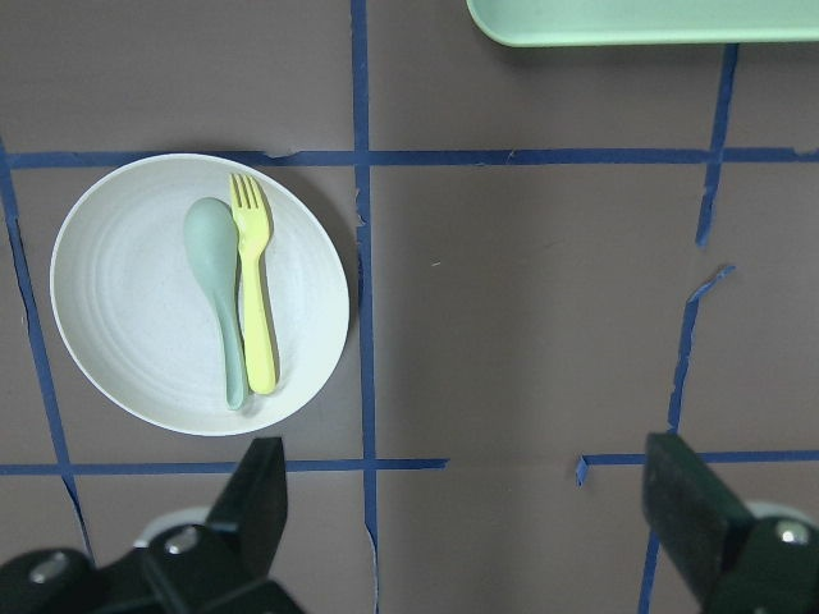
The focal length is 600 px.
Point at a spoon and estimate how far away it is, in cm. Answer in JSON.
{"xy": [211, 239], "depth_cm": 40.7}
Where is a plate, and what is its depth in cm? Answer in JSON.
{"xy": [137, 326], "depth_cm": 43.3}
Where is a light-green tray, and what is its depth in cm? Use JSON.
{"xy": [513, 22], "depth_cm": 37.5}
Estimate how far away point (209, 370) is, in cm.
44.5
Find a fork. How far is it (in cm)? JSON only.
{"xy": [248, 207], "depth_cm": 39.7}
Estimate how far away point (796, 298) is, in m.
0.441
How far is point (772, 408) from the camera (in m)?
0.470
